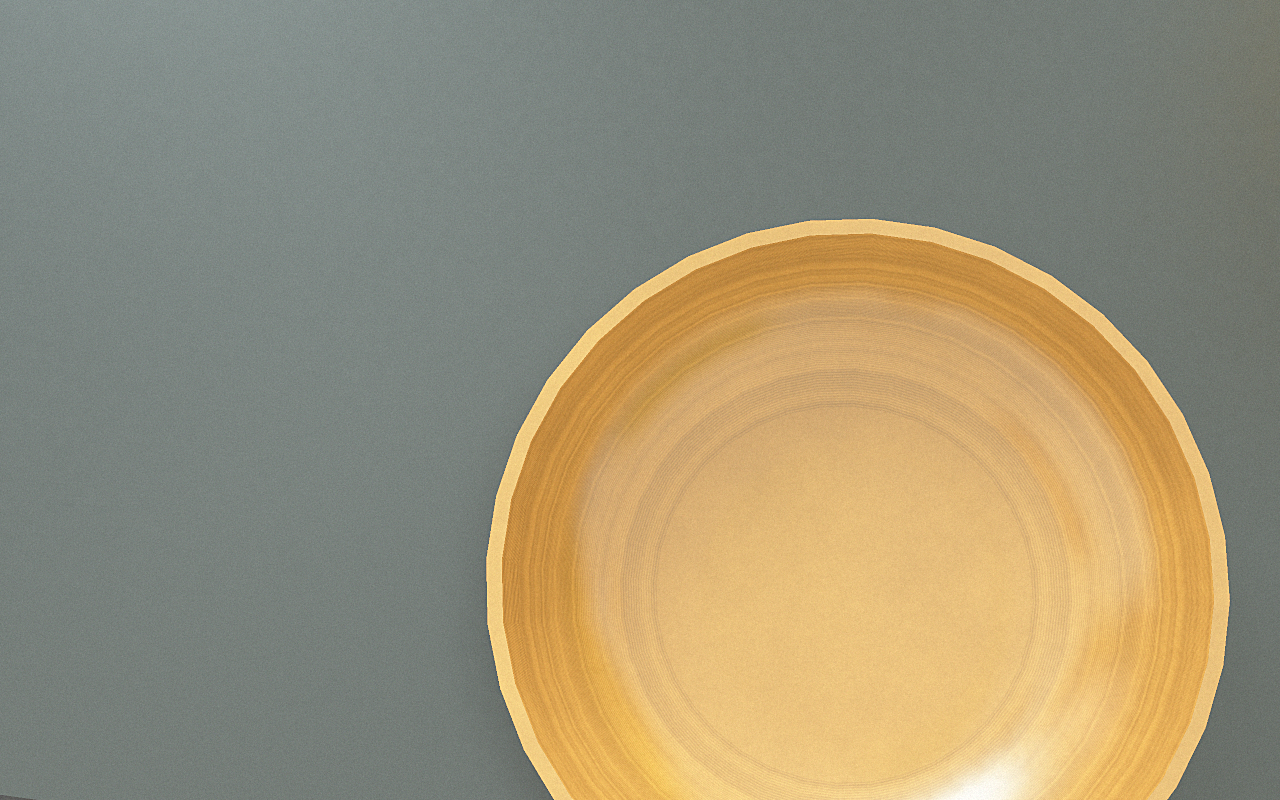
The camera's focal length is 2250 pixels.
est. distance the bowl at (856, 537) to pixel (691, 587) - 36 mm
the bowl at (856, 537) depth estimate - 464 mm
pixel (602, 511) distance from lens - 458 mm
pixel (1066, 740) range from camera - 450 mm
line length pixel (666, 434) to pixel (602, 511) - 21 mm
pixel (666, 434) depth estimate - 463 mm
